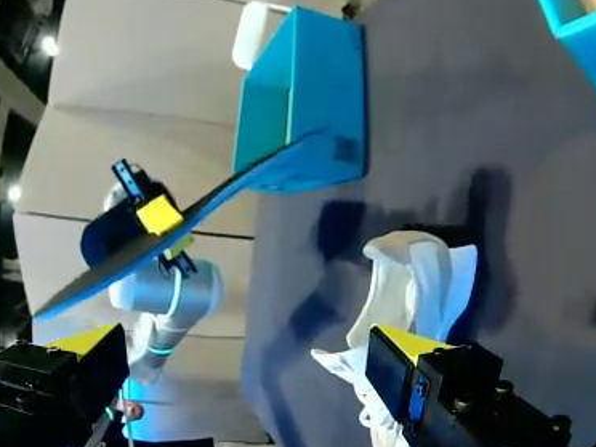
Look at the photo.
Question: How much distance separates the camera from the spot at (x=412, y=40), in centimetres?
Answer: Its depth is about 44.3 cm.

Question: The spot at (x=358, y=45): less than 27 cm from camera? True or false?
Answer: false

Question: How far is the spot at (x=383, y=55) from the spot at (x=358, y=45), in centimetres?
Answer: I get 7.8 cm.

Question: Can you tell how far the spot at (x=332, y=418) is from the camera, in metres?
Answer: It's about 0.541 m away.

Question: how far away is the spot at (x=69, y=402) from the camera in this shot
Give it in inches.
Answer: 2.5 in from the camera.

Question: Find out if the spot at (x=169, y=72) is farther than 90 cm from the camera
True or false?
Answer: true

